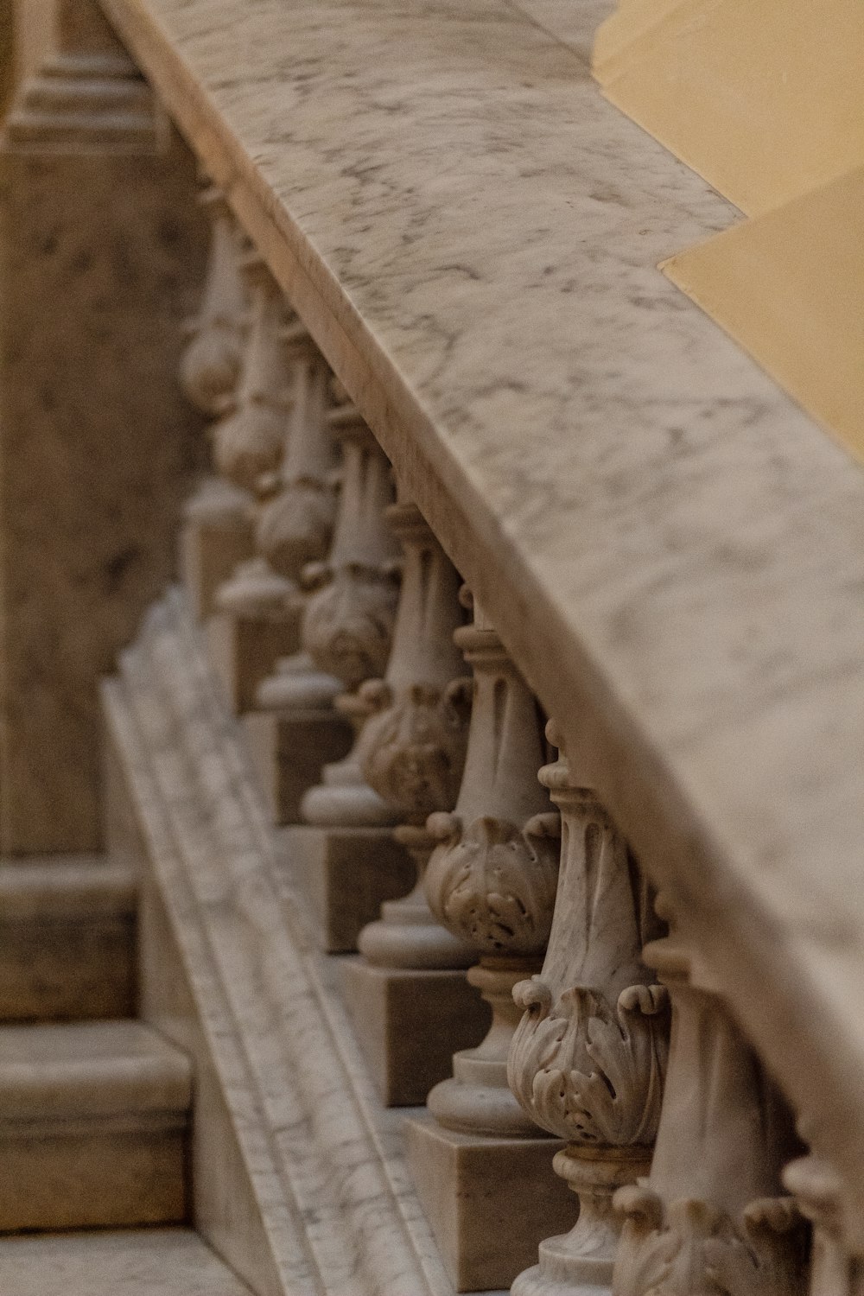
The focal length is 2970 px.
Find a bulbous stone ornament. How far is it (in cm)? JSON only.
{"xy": [495, 875], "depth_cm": 277.3}
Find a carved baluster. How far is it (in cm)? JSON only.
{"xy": [419, 790], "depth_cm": 305.1}
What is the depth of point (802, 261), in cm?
245.0
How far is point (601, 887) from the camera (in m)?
2.585
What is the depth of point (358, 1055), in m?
3.109
